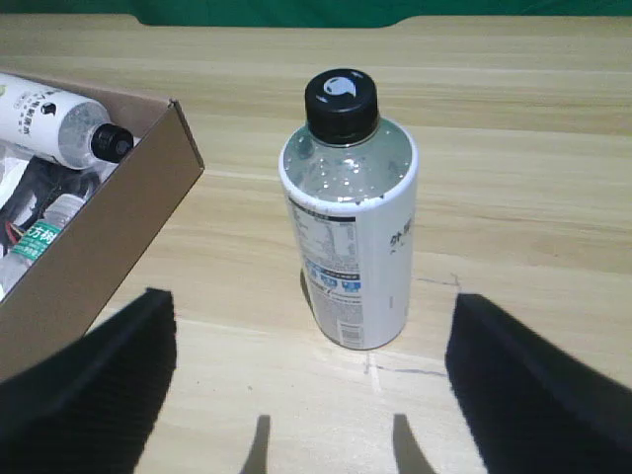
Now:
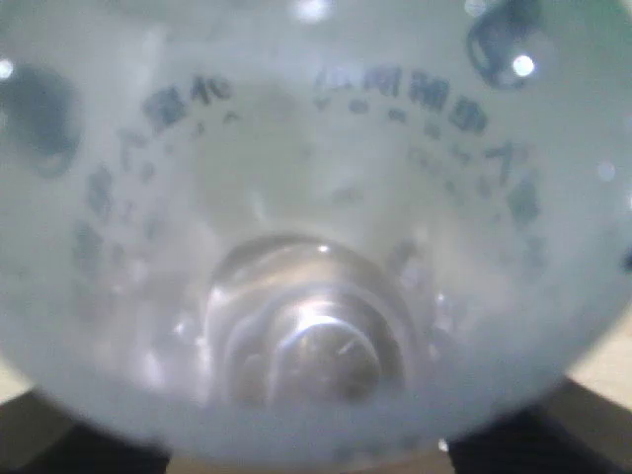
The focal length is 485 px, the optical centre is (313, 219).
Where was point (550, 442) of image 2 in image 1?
on the gripper
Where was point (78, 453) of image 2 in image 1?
on the gripper
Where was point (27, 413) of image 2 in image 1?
on the gripper
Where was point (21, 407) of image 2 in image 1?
on the gripper
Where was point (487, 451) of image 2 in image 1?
on the gripper
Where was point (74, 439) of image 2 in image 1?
on the gripper
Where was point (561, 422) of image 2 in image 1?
on the gripper
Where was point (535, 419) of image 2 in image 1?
on the gripper
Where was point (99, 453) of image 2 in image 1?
on the gripper
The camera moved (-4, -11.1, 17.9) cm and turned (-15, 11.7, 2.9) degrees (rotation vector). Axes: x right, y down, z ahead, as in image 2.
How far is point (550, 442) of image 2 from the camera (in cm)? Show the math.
Match in image 1: it moves with the camera, so can't triangulate
Depth ~ 6.3 cm
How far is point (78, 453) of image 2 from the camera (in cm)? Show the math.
Match in image 1: it moves with the camera, so can't triangulate
Depth ~ 5.9 cm
